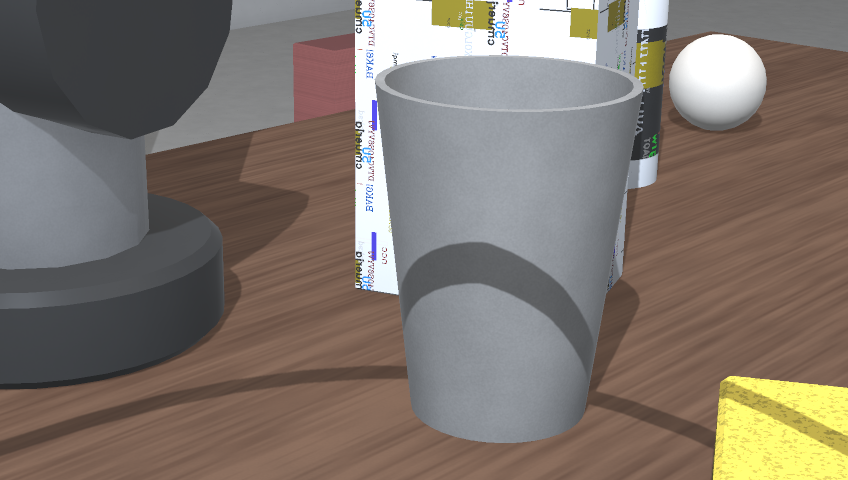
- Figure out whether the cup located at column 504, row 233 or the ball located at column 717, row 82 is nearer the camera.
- the cup
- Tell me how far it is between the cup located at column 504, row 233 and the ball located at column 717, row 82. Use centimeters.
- 42.7cm
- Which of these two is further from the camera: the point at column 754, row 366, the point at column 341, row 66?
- the point at column 341, row 66
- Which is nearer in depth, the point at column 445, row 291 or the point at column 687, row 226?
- the point at column 445, row 291
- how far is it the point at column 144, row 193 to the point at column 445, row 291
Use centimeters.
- 15.0cm
